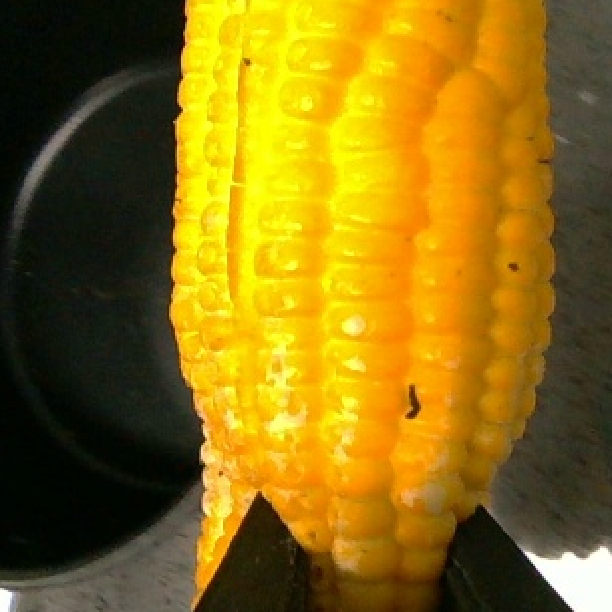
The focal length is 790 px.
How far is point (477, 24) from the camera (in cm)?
8.3
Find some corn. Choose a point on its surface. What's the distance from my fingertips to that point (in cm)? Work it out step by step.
Where the fingertips would meet: pixel (333, 481), depth: about 10.0 cm
Corn: pixel (360, 312), depth: about 8.0 cm
Ahead = object depth - fingertip depth = 8.0 - 10.0 = -2.0 cm
Right of the fingertips: about 0.1 cm
Down from the fingertips: about -2.2 cm
Distance = sqrt(ahead^2 + right^2 + down^2) = sqrt((-2.0)^2 + 0.1^2 + (-2.2)^2) = 3.0 cm
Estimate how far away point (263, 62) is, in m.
0.09
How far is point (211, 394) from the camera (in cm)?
9.6
